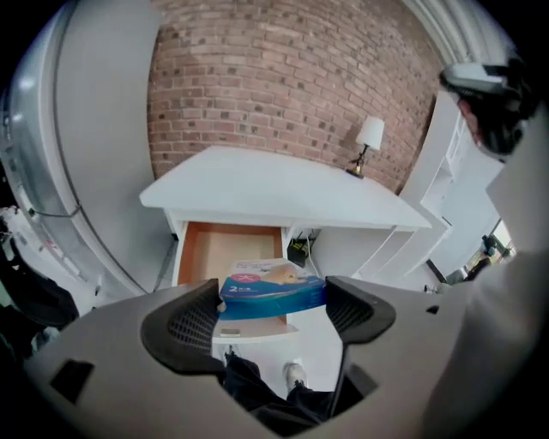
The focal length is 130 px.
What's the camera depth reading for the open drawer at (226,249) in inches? approximately 16.2 inches
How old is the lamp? The photo can't show the lamp's age.
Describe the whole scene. A wide-angle view shows a room with a brick wall and a white desk with a small lamp on top. A gripper in the foreground holds a blue and white package near an open drawer. A large pale grey appliance stands on the left, and white shelving is on the right.
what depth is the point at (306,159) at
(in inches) approximately 30.5 inches
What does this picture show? A gripper holds a blue and white package in front of a white desk with an open drawer, against a brick wall.
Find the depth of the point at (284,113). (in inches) approximately 23.1 inches
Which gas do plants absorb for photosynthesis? Carbon dioxide
